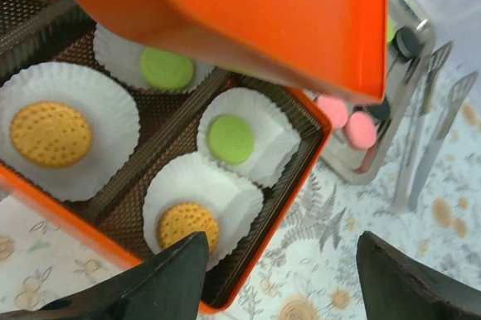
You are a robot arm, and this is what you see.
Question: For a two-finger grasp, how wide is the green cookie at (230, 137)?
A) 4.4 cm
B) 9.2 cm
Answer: A) 4.4 cm

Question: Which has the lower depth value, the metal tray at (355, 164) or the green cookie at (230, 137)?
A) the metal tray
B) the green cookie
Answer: B) the green cookie

